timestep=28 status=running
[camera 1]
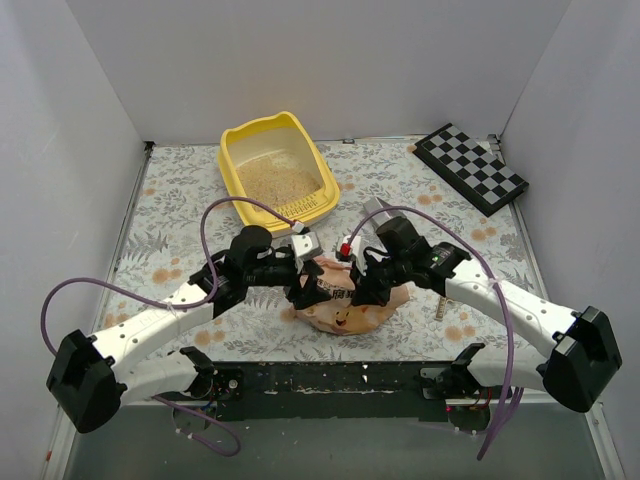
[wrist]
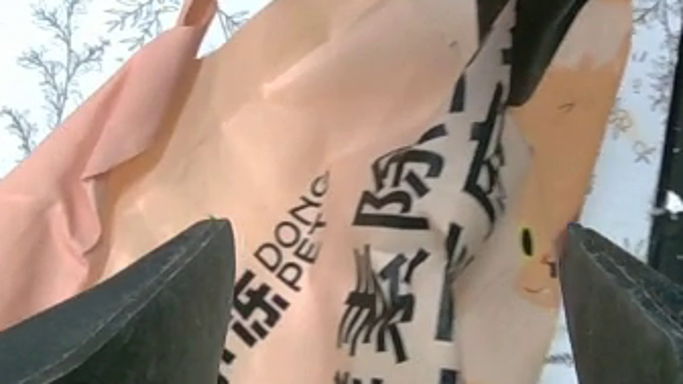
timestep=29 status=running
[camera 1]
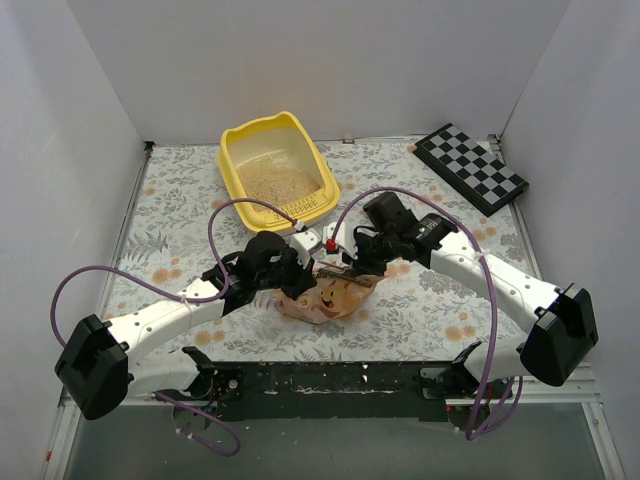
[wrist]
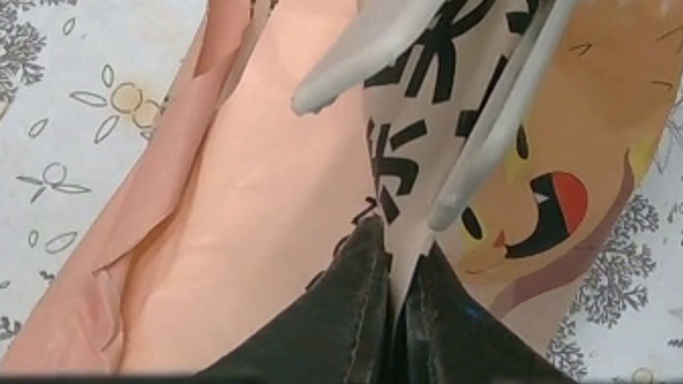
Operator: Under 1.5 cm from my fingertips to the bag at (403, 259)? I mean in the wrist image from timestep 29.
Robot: no
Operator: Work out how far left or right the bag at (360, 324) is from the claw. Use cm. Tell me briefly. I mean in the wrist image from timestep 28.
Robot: About 0.7 cm left, I think.
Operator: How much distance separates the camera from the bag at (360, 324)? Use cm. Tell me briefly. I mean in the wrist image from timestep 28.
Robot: Somewhere near 15.7 cm.
